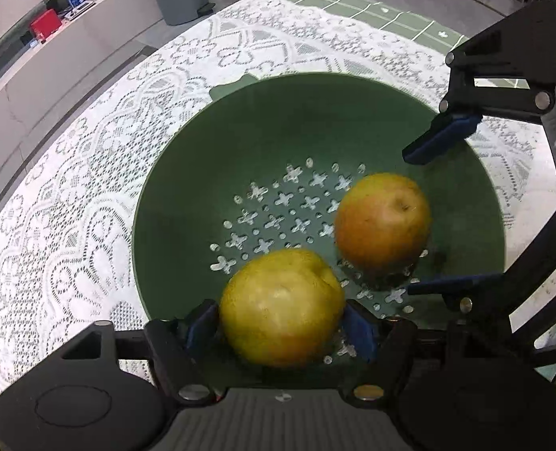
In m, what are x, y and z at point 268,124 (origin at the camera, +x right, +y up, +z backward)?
(-0.007, 0.071, -0.202)

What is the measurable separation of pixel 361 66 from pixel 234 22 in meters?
0.22

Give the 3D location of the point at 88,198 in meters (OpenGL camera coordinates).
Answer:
(-0.200, 0.030, -0.267)

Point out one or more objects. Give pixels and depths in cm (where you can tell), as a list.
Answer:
- lace tablecloth (61, 207)
- orange-red pear (382, 219): 15.0 cm
- green colander (240, 148): 20.6 cm
- yellow-green pear (281, 308): 12.0 cm

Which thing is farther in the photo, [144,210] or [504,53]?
[144,210]

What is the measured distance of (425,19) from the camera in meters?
0.33

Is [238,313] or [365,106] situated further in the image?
[365,106]

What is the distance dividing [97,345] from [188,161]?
0.13 m

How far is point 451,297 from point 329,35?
0.35 metres

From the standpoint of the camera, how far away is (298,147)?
0.23 metres

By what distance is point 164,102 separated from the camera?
12.08 inches

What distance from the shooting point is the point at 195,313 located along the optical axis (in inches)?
4.84

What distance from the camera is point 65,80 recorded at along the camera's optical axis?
106.0 cm

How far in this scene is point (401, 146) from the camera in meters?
0.19

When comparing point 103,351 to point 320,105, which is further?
point 320,105

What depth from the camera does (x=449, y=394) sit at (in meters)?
0.05

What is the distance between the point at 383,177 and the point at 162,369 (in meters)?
0.14

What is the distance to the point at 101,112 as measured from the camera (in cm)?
32.3
